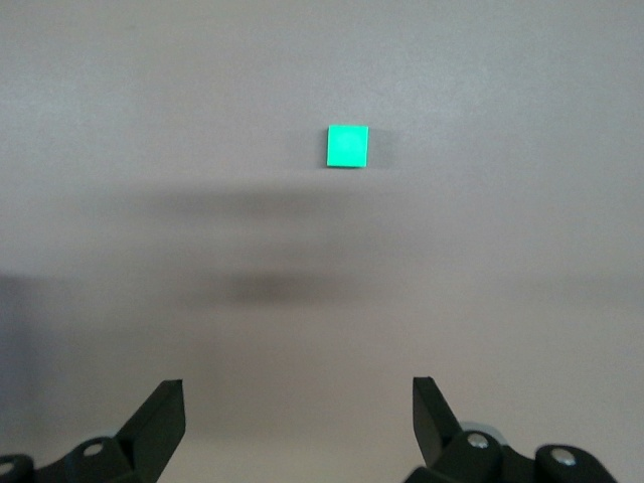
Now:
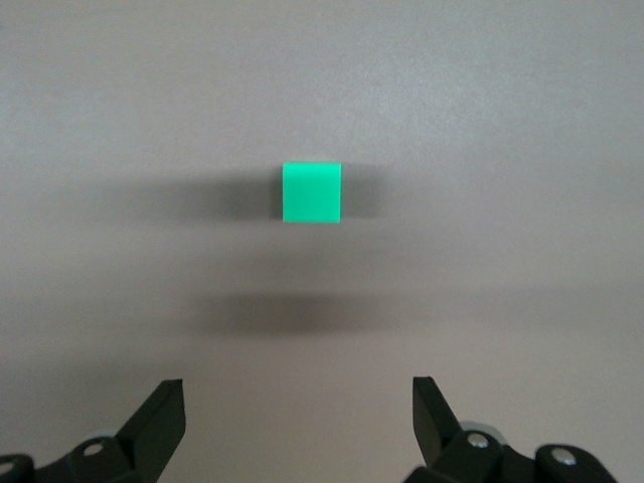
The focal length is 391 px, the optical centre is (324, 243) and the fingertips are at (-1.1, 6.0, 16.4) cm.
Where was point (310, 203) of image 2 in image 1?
[346, 153]
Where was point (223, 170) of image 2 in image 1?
[284, 130]
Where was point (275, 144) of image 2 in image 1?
[320, 113]
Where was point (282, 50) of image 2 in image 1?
[328, 47]
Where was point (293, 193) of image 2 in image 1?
[334, 146]
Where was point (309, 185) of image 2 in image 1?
[346, 141]
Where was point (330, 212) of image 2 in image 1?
[360, 160]
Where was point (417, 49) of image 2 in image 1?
[422, 49]
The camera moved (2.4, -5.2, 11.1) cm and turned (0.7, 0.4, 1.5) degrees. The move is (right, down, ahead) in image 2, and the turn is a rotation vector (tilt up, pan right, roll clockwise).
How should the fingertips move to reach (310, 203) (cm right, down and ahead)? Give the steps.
Match in image 1: (346, 153)
Lens distortion: small
With the camera's turn undone = (346, 153) rotated by (-0.7, -0.4, -1.5) degrees = (341, 158)
Shift in y = 158 − 203 = -45 px
Pixels from centre = 158 − 243 = -85 px
Depth = (focal length × move down − pixels from centre × move ahead) / shift = (391 × (-5.2) − (-85) × 11.1) / (-45) = (-2033.2 − (-943.5)) / (-45) = -1089.7 / (-45) = 24.2 cm
Right of the camera = (x − centre x) × depth / focal length = (310 − 324) × 24.2 / 391 = -0.9 cm
Down from the camera = (y − centre y) × depth / focal length = (203 − 243) × 24.2 / 391 = -2.5 cm
From the fingertips = (right, down, depth) − fingertips = (-0.9, -2.5, 24.2) − (-1.1, 6.0, 16.4) = (0.2, -8.5, 7.8) cm
Between the fingers? no
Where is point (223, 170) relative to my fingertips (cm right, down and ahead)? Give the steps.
Match in image 1: (284, 130)
Lens distortion: small
With the camera's turn undone = (284, 130) rotated by (-0.7, -0.4, -1.5) degrees = (279, 136)
Shift in x = 279 − 223 = 56 px
Pixels from centre = 279 − 324 = -45 px
Depth = (focal length × move right − pixels from centre × move ahead) / shift = (391 × 2.4 − (-45) × 11.1) / 56 = (938.4 − (-499.5)) / 56 = 1437.9 / 56 = 25.7 cm
Right of the camera = (x − centre x) × depth / focal length = (223 − 324) × 25.7 / 391 = -6.6 cm
Down from the camera = (y − centre y) × depth / focal length = (170 − 243) × 25.7 / 391 = -4.8 cm
From the fingertips = (right, down, depth) − fingertips = (-6.6, -4.8, 25.7) − (-1.1, 6.0, 16.4) = (-5.5, -10.8, 9.3) cm
Between the fingers? no
